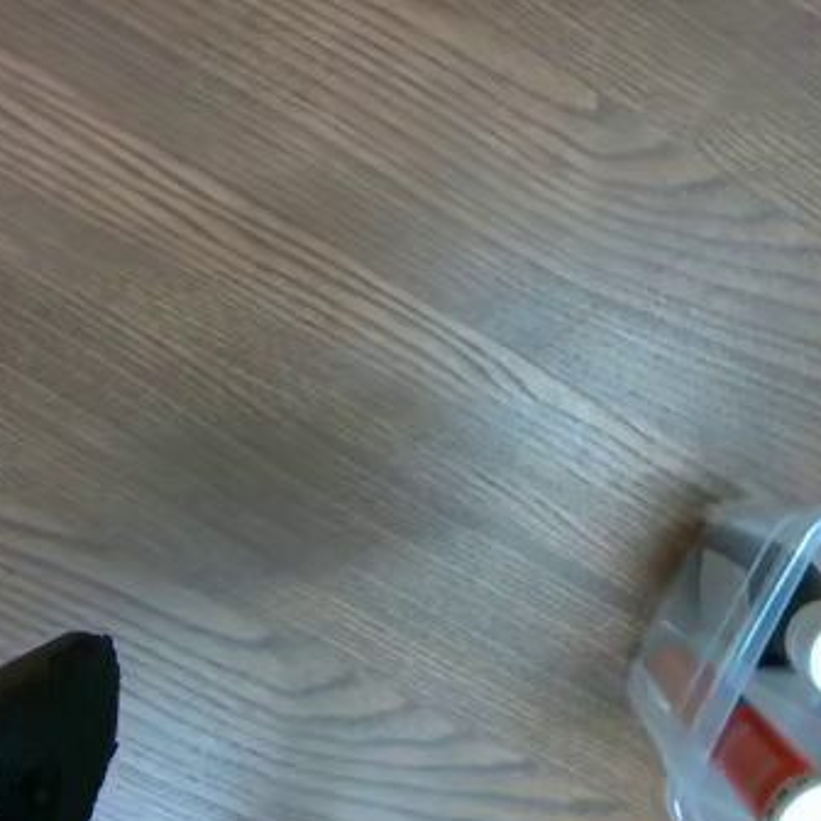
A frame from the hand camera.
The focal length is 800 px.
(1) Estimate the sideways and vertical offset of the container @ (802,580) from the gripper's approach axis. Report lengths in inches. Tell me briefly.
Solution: You'd move 4.5 in right and 4.6 in down.
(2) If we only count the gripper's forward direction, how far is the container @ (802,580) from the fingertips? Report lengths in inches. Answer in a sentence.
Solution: The forward distance from the fingertips along the approach axis to the container @ (802,580) is 6.4 in.
